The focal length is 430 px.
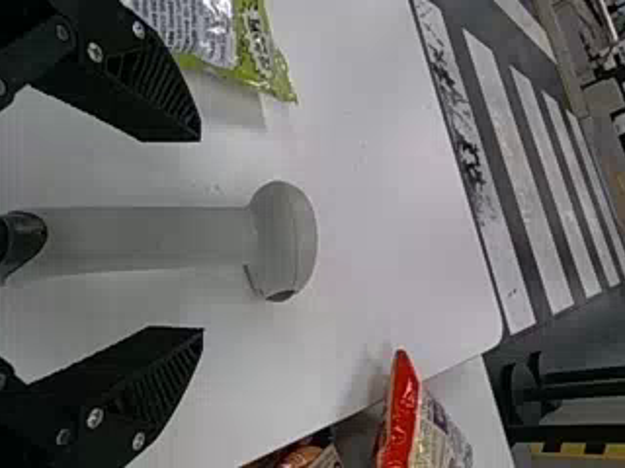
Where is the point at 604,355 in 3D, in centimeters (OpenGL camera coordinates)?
(235.9, -99.1, -321.1)

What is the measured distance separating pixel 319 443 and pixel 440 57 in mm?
2800

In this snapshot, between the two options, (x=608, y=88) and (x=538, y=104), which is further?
(x=608, y=88)

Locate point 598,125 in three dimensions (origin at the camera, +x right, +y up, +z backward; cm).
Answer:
(437.1, 166.1, -607.2)

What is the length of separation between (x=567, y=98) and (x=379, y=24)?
6074 mm

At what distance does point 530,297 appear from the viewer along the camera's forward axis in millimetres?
2530

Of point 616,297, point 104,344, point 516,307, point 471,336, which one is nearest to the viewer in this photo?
point 104,344

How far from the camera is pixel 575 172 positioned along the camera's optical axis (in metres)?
4.361

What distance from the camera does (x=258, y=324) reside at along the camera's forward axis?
0.937 ft

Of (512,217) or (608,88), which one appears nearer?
(512,217)

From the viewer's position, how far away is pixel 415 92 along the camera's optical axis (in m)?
0.540

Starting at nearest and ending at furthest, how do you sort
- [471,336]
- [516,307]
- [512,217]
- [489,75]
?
1. [471,336]
2. [516,307]
3. [512,217]
4. [489,75]

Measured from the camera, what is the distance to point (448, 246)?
0.482 metres

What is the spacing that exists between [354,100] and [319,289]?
21.8 centimetres

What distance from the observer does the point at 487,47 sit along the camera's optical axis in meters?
3.483

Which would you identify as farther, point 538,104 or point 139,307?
point 538,104

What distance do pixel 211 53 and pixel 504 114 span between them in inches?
137.25

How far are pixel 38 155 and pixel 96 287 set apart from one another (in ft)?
0.243

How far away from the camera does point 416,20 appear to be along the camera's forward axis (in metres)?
2.577

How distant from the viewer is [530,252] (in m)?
2.755

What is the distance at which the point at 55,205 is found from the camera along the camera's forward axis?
0.742 ft

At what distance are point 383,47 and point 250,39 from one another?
0.272 metres

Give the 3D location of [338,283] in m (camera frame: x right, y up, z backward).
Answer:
(0.022, -0.041, -0.345)
